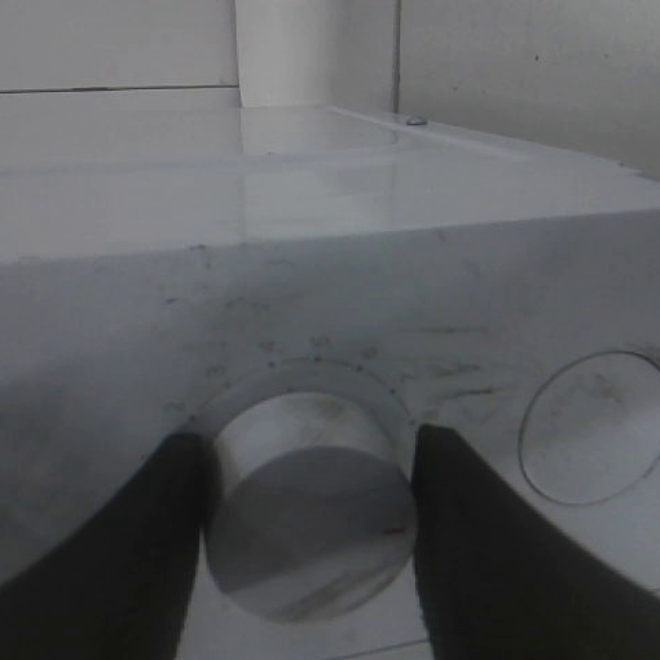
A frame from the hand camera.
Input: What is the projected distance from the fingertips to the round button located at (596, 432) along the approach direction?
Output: 2.0 centimeters
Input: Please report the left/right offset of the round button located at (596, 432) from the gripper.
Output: Right 6.0 centimeters
